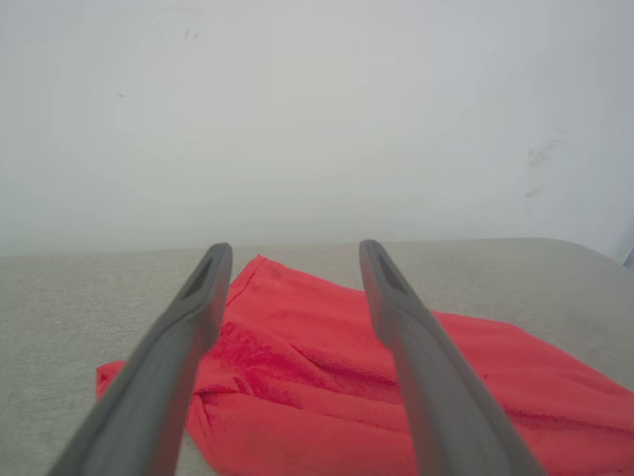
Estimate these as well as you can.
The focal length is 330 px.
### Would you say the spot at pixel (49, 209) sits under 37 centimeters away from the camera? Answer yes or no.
No.

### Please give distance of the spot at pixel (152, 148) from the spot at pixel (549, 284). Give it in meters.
About 0.62 meters.

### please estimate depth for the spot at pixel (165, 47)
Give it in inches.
About 18 inches.

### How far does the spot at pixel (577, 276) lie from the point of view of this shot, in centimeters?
About 46 centimeters.

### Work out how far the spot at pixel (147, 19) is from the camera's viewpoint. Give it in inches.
About 17 inches.

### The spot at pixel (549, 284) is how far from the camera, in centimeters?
About 43 centimeters.

